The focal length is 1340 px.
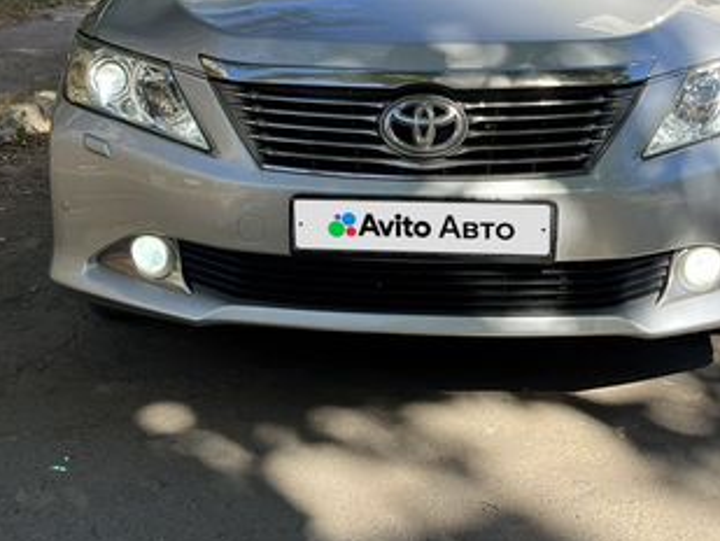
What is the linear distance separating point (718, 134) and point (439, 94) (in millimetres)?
741

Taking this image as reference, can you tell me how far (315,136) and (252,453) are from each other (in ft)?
2.69

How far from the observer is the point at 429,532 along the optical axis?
10.0 feet

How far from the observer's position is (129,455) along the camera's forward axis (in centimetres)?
342

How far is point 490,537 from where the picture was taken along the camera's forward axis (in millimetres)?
3037

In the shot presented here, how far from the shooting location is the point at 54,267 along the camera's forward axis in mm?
3643

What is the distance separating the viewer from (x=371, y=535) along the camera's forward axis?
3.04 metres

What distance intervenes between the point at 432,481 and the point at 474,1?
1.27 meters

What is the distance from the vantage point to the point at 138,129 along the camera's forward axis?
347cm

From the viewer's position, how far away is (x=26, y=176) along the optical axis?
23.2ft

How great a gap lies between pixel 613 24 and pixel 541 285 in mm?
704

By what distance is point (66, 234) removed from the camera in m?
3.60

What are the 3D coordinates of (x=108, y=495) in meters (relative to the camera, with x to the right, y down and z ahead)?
(-0.60, 0.53, 3.21)

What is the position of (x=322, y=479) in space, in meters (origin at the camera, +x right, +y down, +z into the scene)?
(-0.09, 0.50, 3.30)

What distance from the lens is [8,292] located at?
15.9 ft

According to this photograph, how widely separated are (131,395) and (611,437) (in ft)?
4.36

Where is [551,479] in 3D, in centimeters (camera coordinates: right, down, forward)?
(46, 50, 331)

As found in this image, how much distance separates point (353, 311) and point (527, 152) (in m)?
0.58
